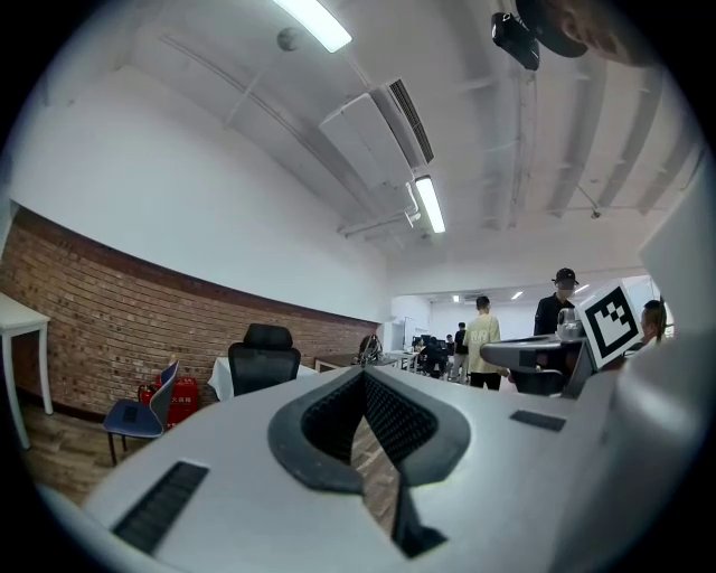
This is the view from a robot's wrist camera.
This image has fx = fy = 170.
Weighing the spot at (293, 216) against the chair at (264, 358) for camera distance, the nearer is the chair at (264, 358).
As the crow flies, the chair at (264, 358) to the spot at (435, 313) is 6.9 m.
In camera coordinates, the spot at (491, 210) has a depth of 2.3 m.
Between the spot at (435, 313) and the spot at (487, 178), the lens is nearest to the spot at (487, 178).
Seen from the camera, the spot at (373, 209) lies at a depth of 2.6 m.
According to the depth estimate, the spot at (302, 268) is 2.0 m from the camera.
